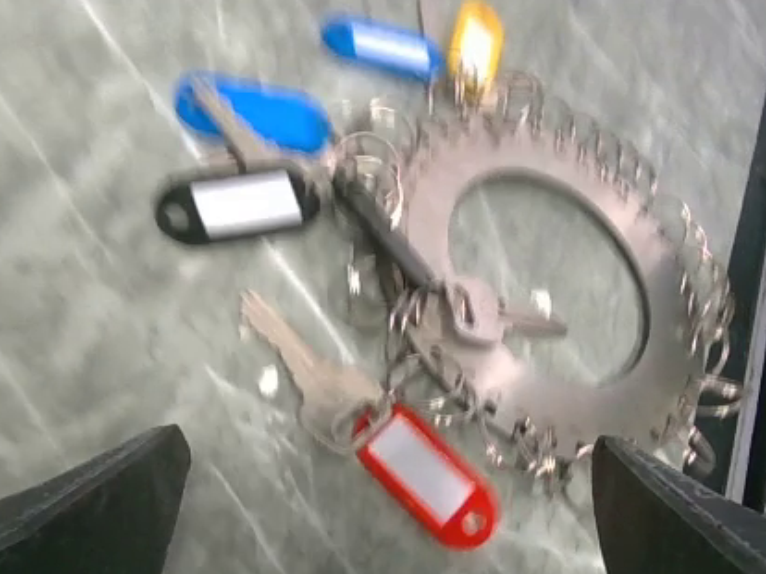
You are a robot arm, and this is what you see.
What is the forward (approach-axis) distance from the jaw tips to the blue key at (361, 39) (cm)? 17.3 cm.
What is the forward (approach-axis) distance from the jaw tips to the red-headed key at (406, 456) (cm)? 2.7 cm.
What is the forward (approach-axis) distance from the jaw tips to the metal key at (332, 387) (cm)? 4.2 cm.
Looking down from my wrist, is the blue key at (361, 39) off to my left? Yes.
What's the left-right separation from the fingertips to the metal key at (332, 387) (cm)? Left: 1.7 cm.
